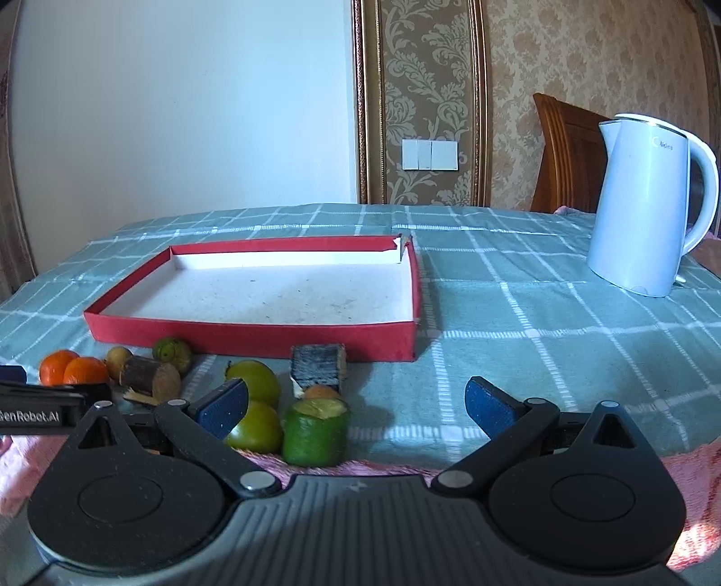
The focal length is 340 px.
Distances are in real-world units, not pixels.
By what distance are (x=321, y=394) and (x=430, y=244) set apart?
1.126 ft

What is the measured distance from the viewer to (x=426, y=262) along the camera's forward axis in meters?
0.413

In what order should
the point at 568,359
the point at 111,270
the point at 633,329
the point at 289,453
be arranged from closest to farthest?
the point at 289,453 < the point at 568,359 < the point at 633,329 < the point at 111,270

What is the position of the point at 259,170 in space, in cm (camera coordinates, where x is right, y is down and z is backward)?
(-28.6, -38.1, -90.6)

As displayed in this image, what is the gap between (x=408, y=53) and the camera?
2.451 ft

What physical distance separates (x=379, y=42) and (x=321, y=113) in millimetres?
272

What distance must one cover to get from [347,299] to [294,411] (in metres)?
0.185

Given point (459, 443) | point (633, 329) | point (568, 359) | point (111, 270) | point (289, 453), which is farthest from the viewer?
point (111, 270)

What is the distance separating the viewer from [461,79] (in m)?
0.805

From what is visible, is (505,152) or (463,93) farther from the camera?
(505,152)

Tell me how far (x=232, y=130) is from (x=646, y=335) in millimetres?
1027

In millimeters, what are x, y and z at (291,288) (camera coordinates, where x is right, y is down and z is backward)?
(-70, -13, -355)

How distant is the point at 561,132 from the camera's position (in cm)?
87.7

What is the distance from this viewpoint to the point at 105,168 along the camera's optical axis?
786 millimetres

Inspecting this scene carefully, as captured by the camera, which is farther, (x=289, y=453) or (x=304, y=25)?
(x=304, y=25)

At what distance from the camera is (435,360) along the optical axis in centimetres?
24.7

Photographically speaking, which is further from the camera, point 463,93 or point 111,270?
point 463,93

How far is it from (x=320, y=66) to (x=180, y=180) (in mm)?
531

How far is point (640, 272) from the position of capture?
0.318 meters

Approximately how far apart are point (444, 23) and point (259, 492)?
110.7 centimetres

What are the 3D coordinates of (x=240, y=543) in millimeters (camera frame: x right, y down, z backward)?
(-17, 35, -38)

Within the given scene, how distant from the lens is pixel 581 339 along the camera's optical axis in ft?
0.837

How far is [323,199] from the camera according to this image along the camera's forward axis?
0.978 metres
